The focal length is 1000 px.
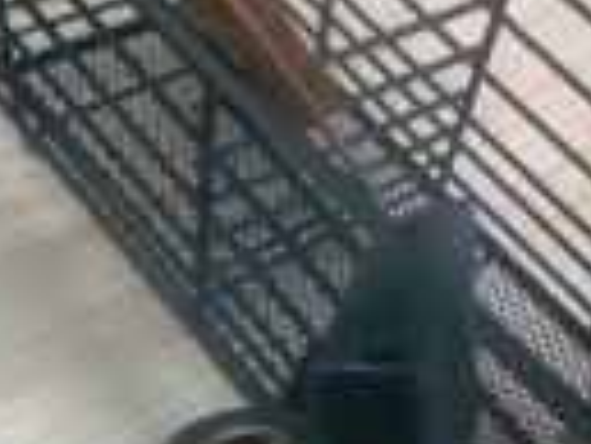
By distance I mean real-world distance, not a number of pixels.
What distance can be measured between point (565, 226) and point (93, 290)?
13.9 cm

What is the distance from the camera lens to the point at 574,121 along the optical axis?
335mm

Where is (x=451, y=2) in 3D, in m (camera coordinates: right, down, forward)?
(0.058, -0.081, 0.366)

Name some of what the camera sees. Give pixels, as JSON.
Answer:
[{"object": "rack", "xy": [332, 66]}]

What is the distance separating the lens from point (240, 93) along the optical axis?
0.157 meters

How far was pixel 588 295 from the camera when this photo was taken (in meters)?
0.290

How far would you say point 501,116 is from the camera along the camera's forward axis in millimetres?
335

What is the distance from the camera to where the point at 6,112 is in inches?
11.95

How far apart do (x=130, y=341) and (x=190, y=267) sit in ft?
0.078

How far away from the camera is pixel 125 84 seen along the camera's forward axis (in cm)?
31.1

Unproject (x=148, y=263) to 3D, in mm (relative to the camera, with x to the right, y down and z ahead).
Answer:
(-37, 11, 281)

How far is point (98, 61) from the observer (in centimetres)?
30.9

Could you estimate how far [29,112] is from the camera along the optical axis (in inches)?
11.78
